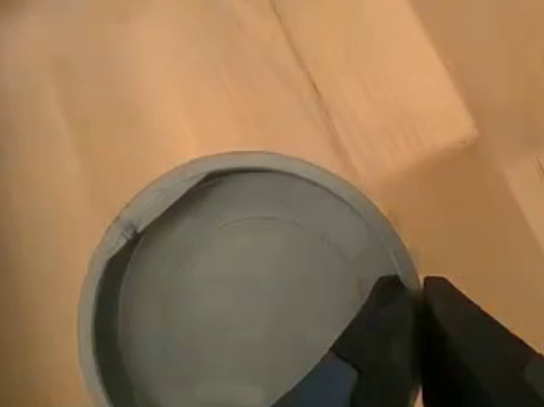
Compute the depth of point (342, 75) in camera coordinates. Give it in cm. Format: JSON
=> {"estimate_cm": 22}
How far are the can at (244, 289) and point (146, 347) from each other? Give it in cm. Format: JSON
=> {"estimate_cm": 2}
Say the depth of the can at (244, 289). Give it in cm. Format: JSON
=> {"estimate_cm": 12}
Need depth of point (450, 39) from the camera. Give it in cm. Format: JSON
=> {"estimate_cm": 21}
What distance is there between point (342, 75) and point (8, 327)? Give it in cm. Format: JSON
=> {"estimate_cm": 15}
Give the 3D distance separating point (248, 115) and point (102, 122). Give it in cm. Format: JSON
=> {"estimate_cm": 6}
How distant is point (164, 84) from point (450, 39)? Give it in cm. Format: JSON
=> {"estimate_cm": 11}
